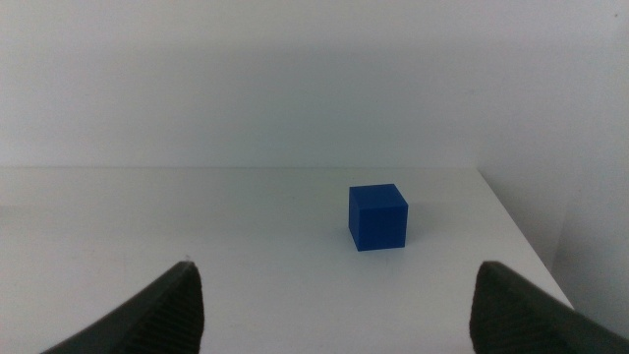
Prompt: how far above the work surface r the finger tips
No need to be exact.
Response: 18 centimeters.

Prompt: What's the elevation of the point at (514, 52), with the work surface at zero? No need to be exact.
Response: 16 centimeters.

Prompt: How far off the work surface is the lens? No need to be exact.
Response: 26 centimeters.

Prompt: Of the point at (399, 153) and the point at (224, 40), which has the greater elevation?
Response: The point at (224, 40).

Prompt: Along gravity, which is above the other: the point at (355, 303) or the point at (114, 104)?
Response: The point at (114, 104).

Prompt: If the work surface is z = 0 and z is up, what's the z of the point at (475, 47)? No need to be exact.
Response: 17 centimeters.

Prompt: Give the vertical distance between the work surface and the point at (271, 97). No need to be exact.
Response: 11 centimeters.

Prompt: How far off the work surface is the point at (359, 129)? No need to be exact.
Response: 6 centimeters.

